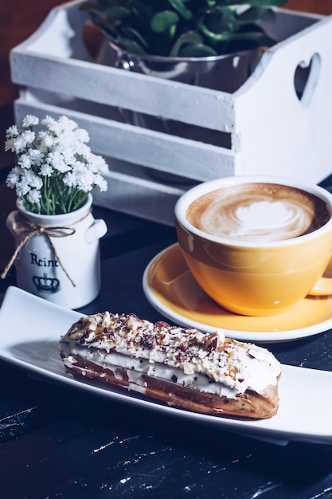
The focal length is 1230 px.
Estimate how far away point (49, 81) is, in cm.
95.0
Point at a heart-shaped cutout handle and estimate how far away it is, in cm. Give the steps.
Position in the image: (306, 79)
Edges: (302, 104), (314, 53)
Span in pixels = sqrt((314 - 302)**2 + (104 - 53)**2) = 52 px
Real span ~ 4.1 cm
Depth = focal length * real span / span in pixels = 1230 * 4.1 / 52 = 97.0 cm
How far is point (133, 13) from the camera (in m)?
0.94
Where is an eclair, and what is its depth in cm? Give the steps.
Position in the image: (174, 364)
Edges: (61, 337), (276, 390)
Span in pixels = sqrt((276 - 61)**2 + (390 - 337)**2) = 221 px
Real span ~ 13.0 cm
Depth = focal length * real span / span in pixels = 1230 * 13.0 / 221 = 72.4 cm
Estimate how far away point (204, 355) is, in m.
0.72
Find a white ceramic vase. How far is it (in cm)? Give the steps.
Position in the image: (58, 254)
Edges: (18, 202), (87, 303)
Span in pixels = sqrt((87 - 18)**2 + (303 - 202)**2) = 122 px
Real span ~ 8.2 cm
Depth = focal length * real span / span in pixels = 1230 * 8.2 / 122 = 82.7 cm
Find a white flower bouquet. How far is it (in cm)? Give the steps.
Position in the image: (52, 165)
Edges: (22, 120), (82, 205)
Span in pixels = sqrt((82 - 22)**2 + (205 - 120)**2) = 104 px
Real span ~ 6.8 cm
Depth = focal length * real span / span in pixels = 1230 * 6.8 / 104 = 80.4 cm
